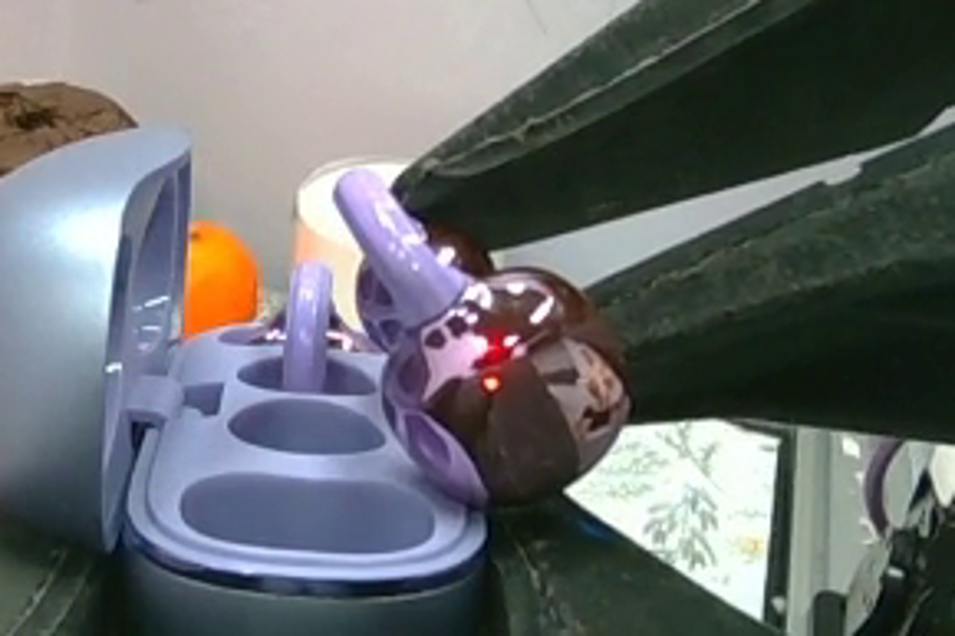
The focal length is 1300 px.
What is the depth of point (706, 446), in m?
0.715
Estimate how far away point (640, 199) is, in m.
0.122
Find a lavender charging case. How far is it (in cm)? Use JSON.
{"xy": [294, 568], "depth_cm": 8.6}
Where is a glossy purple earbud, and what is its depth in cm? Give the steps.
Location: (508, 377)
Endpoints: (387, 348), (586, 302)
Apparent size = √((586 - 387)² + (348 - 302)²) = 204 px
Actual size ≈ 1.6 cm
Depth = focal length · actual size / apparent size = 1300 · 1.6 / 204 = 10.2 cm
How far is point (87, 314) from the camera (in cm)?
8.8
